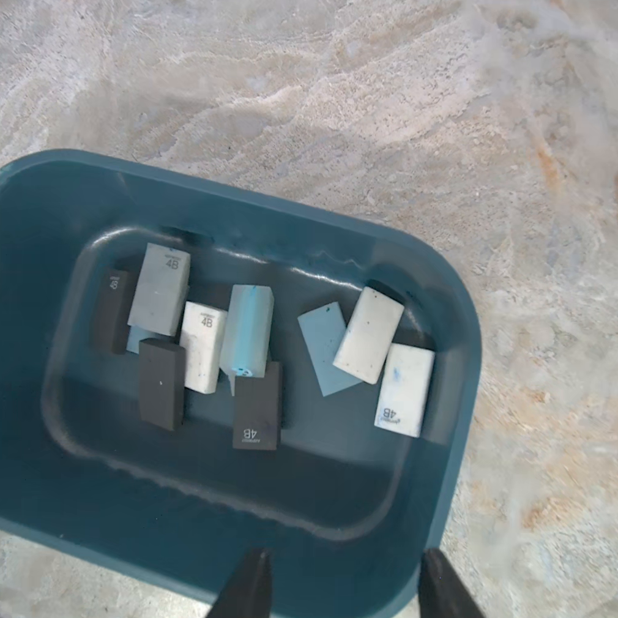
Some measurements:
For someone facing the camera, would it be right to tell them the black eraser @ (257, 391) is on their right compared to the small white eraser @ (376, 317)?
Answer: yes
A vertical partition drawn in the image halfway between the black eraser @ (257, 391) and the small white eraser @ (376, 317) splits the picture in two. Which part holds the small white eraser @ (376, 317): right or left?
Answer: right
